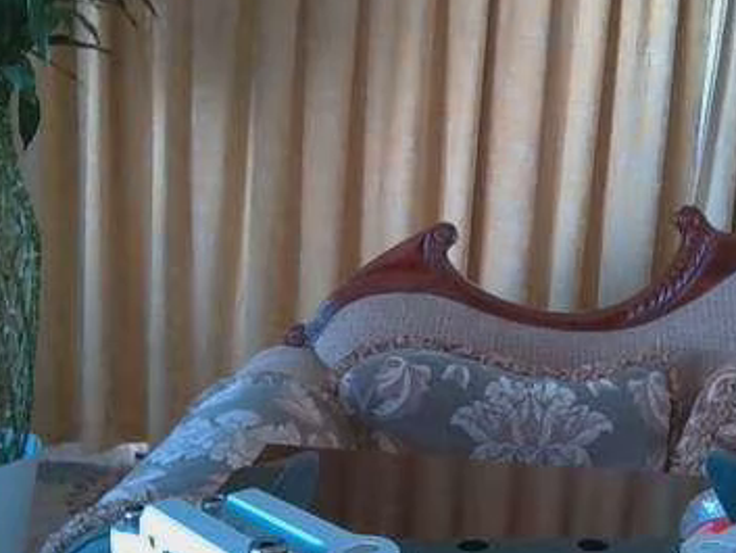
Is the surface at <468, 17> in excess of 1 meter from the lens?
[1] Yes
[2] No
1
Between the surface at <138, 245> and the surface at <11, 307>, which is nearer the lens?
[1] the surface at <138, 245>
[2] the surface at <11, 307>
2
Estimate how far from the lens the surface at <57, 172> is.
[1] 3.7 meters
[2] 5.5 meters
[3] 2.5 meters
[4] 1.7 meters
3
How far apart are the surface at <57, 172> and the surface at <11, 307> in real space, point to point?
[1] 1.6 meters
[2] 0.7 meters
2
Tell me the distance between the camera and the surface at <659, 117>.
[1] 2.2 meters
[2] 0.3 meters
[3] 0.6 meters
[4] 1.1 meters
1
